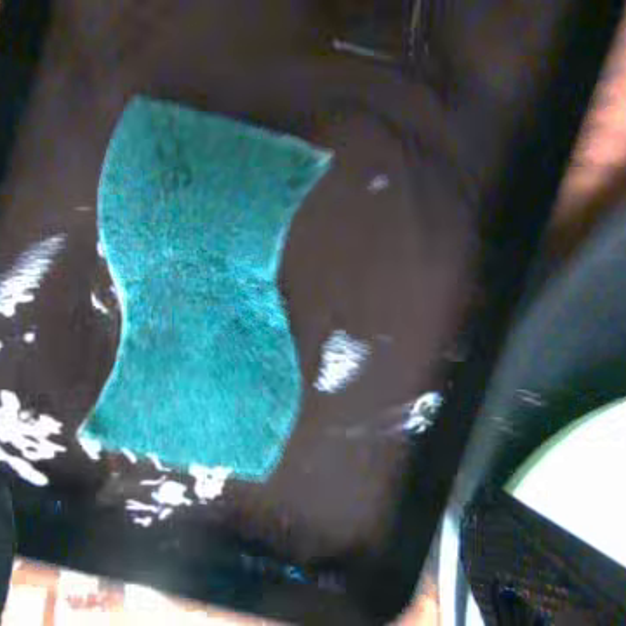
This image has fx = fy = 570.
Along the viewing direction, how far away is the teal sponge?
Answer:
210 millimeters
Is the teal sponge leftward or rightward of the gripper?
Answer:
left
